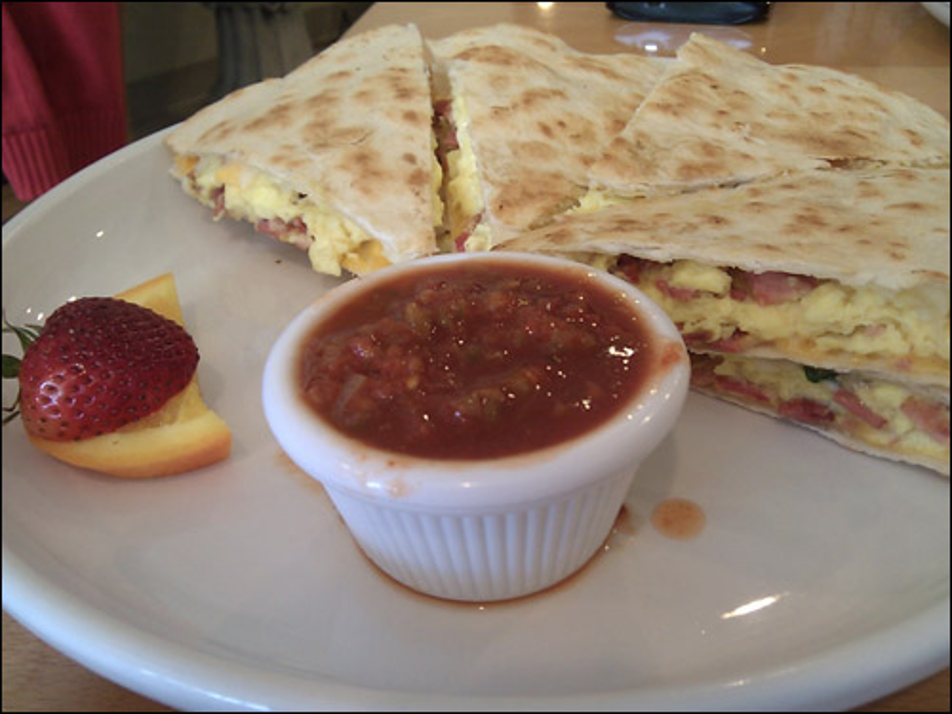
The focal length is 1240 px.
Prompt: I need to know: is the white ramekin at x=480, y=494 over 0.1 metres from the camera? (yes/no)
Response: yes

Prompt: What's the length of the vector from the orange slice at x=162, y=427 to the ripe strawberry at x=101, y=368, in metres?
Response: 0.017 metres

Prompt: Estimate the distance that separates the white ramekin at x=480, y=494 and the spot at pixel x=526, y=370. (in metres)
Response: 0.022 metres

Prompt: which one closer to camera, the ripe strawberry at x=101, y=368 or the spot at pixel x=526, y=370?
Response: the spot at pixel x=526, y=370

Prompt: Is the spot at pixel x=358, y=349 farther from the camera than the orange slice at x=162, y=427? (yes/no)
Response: no

